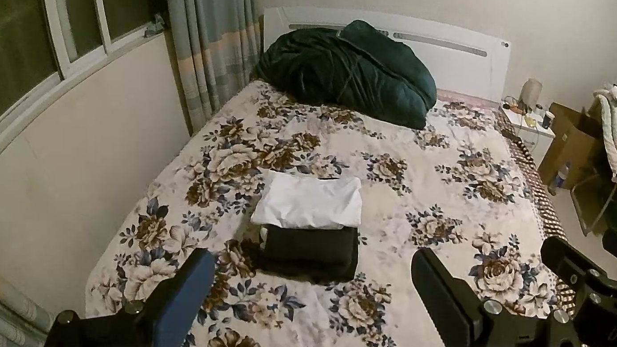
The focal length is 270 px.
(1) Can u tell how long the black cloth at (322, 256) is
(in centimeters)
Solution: 26.4 centimetres
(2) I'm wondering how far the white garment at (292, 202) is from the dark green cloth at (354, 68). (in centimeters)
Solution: 92.1 centimetres
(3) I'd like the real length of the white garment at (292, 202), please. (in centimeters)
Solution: 29.7 centimetres
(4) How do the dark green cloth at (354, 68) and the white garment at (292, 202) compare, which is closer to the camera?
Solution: the white garment
